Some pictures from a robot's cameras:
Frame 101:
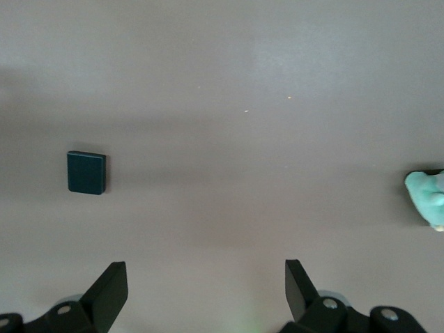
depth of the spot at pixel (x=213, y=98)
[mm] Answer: 506 mm.
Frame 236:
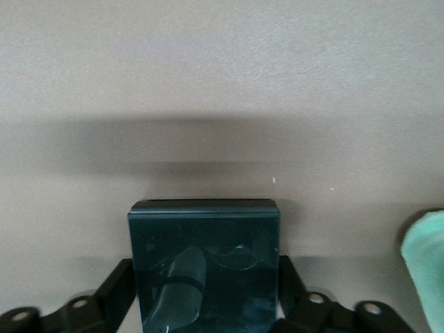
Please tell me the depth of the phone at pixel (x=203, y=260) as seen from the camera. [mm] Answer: 127 mm.
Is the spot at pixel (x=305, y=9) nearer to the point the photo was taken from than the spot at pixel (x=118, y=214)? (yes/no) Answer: Yes.
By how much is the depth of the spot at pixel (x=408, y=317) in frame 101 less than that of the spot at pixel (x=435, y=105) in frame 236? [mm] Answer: 29 mm.
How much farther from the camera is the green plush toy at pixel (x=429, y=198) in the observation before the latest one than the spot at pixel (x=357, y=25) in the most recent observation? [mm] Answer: 351 mm.
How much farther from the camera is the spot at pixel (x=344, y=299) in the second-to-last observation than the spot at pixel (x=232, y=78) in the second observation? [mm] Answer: 501 mm.
